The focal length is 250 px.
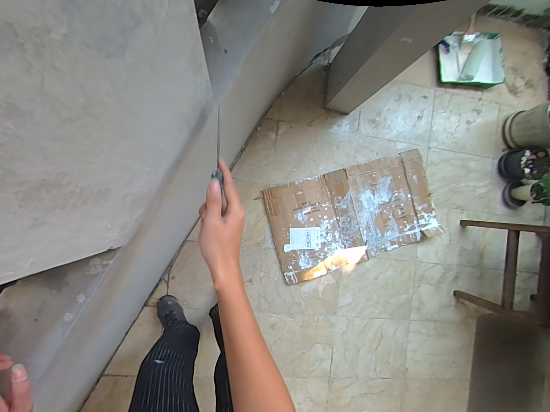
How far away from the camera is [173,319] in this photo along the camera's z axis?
3.540 feet

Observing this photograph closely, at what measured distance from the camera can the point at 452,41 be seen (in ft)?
4.256

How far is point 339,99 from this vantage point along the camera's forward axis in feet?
3.525

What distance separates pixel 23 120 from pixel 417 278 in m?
1.570

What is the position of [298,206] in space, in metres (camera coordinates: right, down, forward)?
(0.109, 0.004, 1.195)

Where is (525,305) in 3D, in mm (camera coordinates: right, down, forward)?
(1349, 539, 1369)

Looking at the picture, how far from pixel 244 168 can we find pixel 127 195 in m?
0.923

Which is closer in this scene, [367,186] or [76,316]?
[76,316]

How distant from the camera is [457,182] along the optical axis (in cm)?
133.7

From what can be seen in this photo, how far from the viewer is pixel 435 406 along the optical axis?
1.349 metres

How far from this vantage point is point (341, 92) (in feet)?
3.376

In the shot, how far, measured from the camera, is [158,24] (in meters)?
0.172

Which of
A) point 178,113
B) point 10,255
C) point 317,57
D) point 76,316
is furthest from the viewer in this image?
point 317,57

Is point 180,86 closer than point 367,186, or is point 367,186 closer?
point 180,86

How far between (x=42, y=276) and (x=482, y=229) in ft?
5.761

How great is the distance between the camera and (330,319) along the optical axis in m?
1.264

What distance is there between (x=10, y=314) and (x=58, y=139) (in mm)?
372

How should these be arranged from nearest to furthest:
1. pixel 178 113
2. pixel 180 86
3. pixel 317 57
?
pixel 180 86
pixel 178 113
pixel 317 57

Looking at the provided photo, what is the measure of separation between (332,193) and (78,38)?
118.6 centimetres

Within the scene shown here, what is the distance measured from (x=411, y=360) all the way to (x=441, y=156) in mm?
1073

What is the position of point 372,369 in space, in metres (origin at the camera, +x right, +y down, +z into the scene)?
(0.499, 0.834, 1.294)

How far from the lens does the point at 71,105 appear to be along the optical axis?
5.76 inches

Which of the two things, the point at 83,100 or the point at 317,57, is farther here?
the point at 317,57
